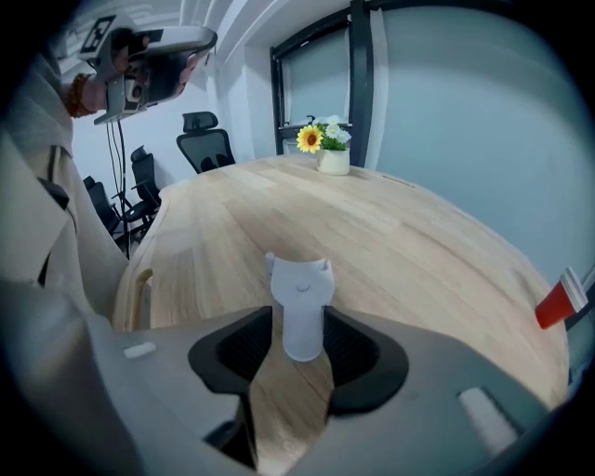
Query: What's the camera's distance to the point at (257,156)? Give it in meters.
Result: 1.226 meters
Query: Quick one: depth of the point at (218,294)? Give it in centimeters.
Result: 12.3 centimeters
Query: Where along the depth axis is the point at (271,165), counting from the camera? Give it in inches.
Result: 22.3 inches
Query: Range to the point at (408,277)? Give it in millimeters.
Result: 130 millimeters
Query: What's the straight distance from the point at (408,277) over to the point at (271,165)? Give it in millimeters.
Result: 620 millimeters
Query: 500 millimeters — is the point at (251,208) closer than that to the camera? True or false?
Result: true
